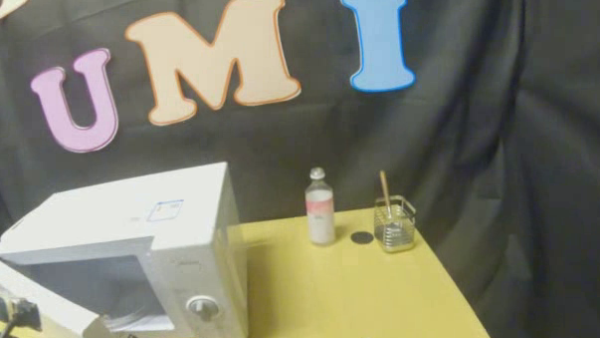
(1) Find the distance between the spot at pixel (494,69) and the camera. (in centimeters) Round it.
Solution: About 71 cm.
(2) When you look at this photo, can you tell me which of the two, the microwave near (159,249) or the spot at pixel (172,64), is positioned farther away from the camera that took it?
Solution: The spot at pixel (172,64).
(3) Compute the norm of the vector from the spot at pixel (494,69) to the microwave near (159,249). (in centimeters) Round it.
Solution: About 89 cm.
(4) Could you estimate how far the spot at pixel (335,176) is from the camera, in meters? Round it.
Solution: About 0.82 m.
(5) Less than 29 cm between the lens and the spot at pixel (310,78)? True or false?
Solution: False.
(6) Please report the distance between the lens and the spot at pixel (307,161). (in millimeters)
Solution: About 793 mm.
